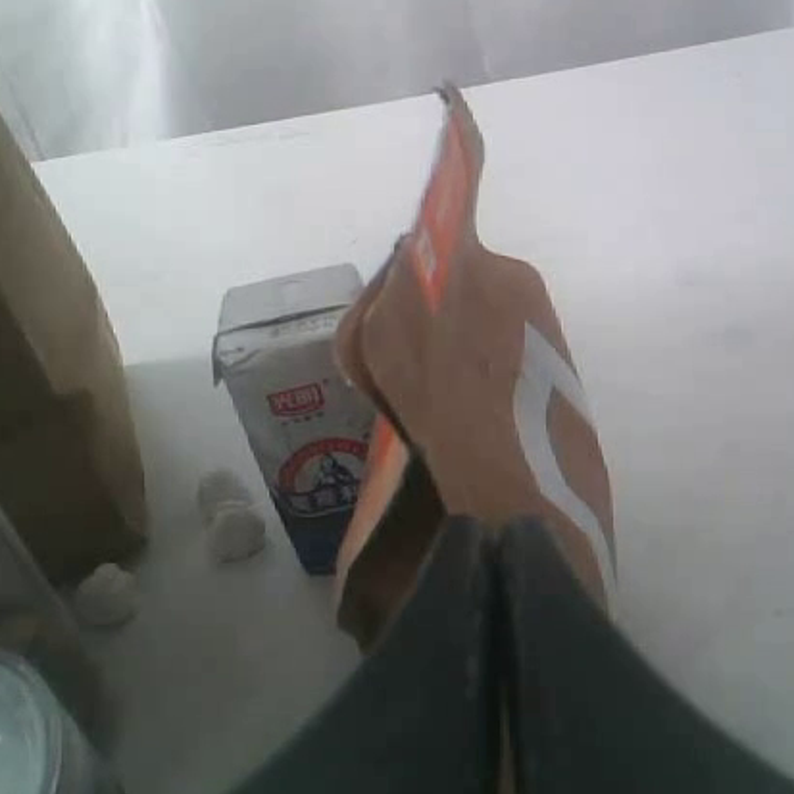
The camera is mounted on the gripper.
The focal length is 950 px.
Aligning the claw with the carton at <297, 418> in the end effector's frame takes 2.3 inches left and 2.2 inches down.
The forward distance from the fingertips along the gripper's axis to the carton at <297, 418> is 6.9 inches.
